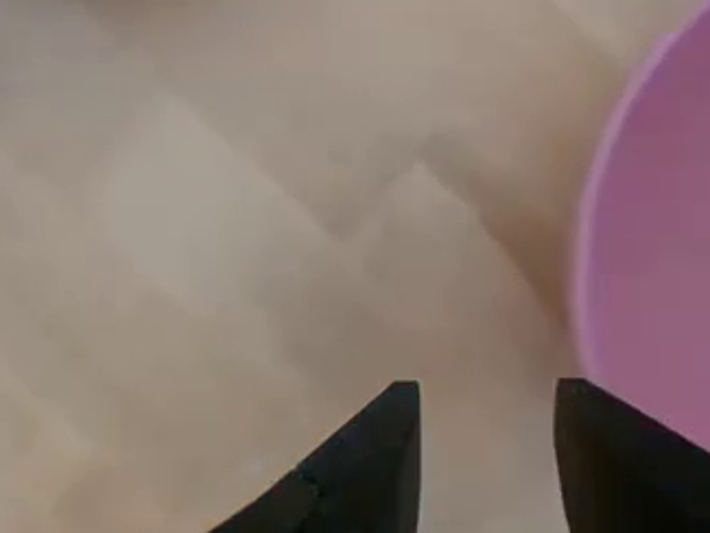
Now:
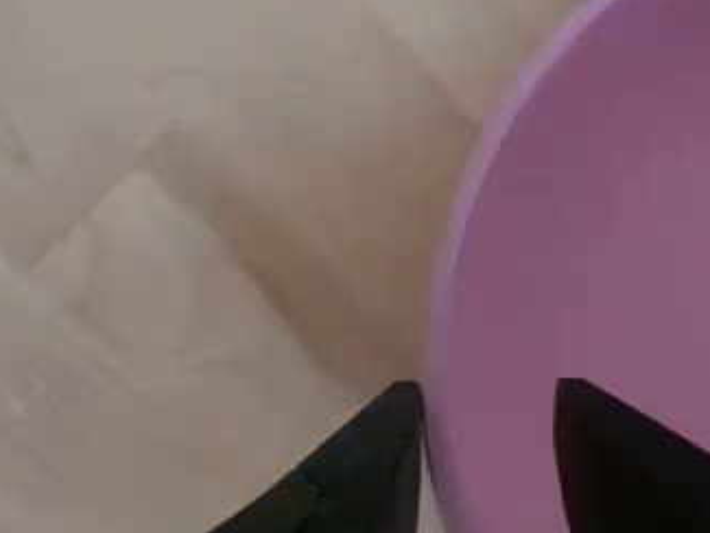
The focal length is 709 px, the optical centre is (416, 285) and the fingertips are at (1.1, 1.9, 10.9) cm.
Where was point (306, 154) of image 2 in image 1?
[535, 142]
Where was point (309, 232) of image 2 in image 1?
[541, 205]
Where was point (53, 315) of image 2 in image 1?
[368, 286]
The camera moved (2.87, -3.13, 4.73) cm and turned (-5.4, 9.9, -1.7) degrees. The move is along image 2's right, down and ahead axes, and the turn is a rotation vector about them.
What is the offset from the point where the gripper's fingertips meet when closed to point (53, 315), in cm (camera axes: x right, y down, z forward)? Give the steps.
Match in image 1: (368, 286)
Lens distortion: small
With the camera's turn undone = (368, 286) rotated by (5.4, -9.9, 1.7) degrees = (243, 215)
Shift in x = 243 - 53 = 190 px
Pixels from centre = 243 - 416 = -173 px
Depth = (focal length * move right - pixels from centre * move ahead) / shift = (709 * 2.87 - (-173) * 4.73) / 190 = (2034.83 - (-818.29)) / 190 = 2853.12 / 190 = 15.0 cm
Right of the camera = (x - centre x) * depth / focal length = (53 - 416) * 15.0 / 709 = -7.7 cm
Down from the camera = (y - centre y) * depth / focal length = (315 - 285) * 15.0 / 709 = 0.6 cm
Offset = (right, down, depth) - fingertips = (-7.7, 0.6, 15.0) - (1.1, 1.9, 10.9) = (-8.8, -1.3, 4.1) cm
Is that point where the fingertips would close? no
